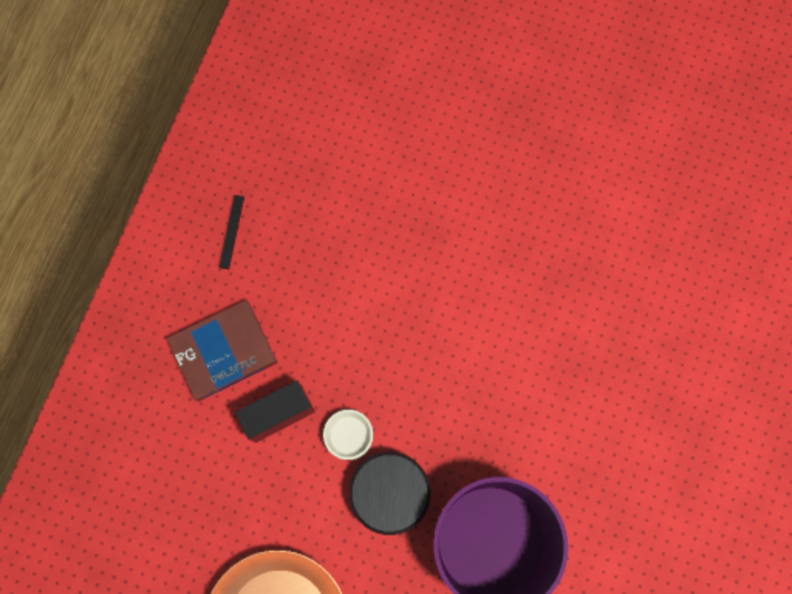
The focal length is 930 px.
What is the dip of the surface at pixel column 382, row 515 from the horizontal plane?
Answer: Approximately 0°.
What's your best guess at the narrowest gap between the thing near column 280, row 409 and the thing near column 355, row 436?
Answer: Approximately 2 cm.
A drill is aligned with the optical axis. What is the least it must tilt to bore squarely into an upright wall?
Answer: Approximately 77°.
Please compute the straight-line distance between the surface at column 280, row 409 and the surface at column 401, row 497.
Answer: Approximately 15 cm.
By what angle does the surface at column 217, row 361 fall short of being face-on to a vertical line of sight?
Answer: Approximately 0°.
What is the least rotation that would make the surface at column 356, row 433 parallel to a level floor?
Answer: Approximately 1°.
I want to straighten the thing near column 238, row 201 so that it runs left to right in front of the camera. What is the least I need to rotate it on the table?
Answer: Approximately 81°.
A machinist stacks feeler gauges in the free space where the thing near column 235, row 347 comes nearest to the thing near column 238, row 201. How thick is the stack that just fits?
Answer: Approximately 4 cm.
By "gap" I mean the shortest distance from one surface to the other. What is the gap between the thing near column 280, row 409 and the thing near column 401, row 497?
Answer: Approximately 8 cm.
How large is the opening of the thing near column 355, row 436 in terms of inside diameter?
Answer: Approximately 5 cm.
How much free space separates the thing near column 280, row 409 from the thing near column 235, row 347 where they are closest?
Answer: Approximately 4 cm.
